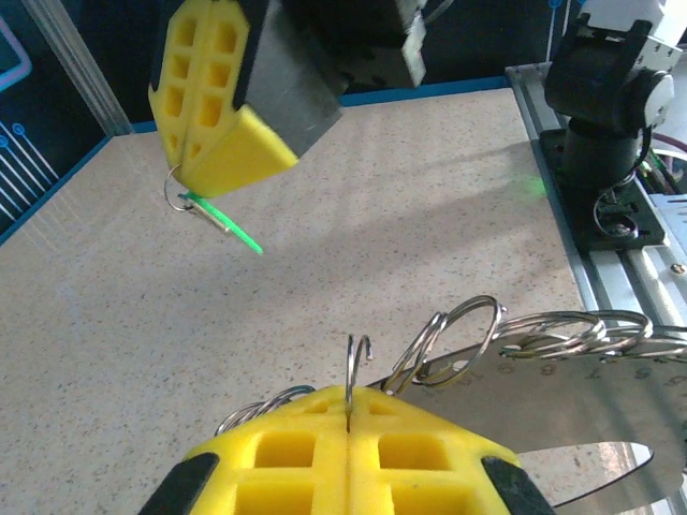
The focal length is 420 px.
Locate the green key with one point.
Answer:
(220,220)

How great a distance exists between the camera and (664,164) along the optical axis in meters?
0.425

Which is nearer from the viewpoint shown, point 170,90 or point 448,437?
point 448,437

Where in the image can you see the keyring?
(462, 333)

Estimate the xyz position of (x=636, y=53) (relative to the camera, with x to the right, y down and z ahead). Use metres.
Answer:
(0.215, -0.150, 0.304)

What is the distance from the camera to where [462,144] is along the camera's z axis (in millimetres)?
529

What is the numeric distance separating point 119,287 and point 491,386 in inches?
17.74

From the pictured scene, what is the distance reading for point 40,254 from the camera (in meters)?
0.537

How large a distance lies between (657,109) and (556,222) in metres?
0.118

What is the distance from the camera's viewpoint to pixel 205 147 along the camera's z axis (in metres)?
0.140

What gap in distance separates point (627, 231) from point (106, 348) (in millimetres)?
487

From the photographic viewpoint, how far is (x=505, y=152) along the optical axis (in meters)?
0.497

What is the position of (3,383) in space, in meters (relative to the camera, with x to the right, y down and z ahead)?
(-0.320, 0.119, 0.389)

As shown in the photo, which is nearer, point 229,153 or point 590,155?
point 229,153

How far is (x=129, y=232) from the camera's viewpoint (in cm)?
53.4

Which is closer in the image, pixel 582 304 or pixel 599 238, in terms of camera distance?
pixel 582 304

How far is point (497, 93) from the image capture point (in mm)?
605

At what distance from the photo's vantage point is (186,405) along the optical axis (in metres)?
0.335

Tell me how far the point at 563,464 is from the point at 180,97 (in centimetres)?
28.7
